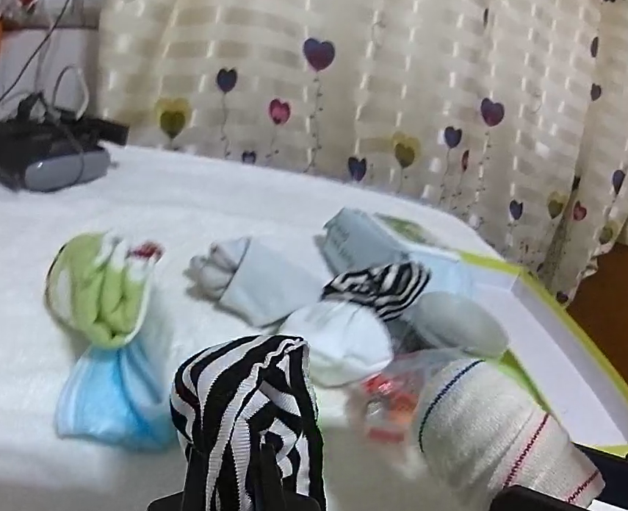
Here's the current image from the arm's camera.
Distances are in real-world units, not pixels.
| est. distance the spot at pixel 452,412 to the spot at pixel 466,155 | 937 millimetres |
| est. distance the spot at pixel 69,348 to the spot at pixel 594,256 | 1228 millimetres |
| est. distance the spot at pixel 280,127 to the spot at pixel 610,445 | 737 millimetres |
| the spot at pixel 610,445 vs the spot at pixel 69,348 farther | The spot at pixel 610,445 |
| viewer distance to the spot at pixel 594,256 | 1059 millimetres |
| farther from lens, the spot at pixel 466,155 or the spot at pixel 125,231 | The spot at pixel 466,155 |
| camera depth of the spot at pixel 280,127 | 840 millimetres |
